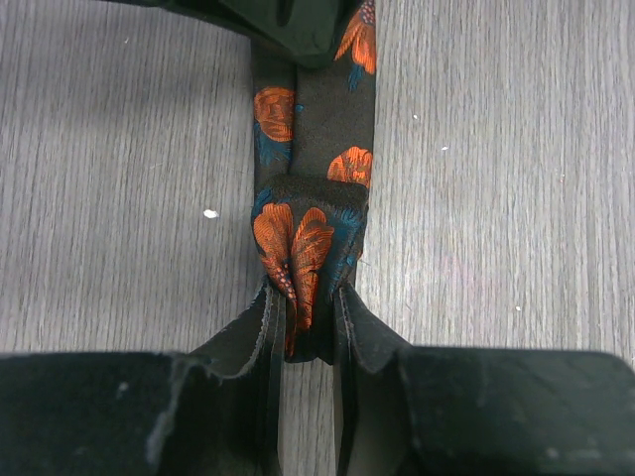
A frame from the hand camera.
Along the camera's viewing axis, point [471, 40] is 17.4 centimeters out.
Going straight from point [471, 40] to point [82, 209] covers 18.2 centimeters.
Of the two, point [122, 413] and point [480, 157], the one nearest the camera is point [122, 413].
Of point [597, 41] and point [39, 206], the shallower in depth is point [39, 206].
From the viewpoint of this photo, point [82, 209] is 15.4 centimeters away.
The estimated depth of point [443, 218] from the camera is 16.5 centimeters.
